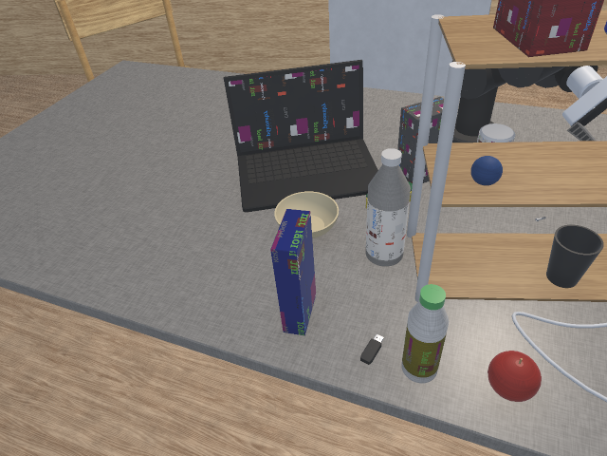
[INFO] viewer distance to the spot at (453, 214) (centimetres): 92
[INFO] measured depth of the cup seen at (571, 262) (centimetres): 72
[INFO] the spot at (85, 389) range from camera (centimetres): 143
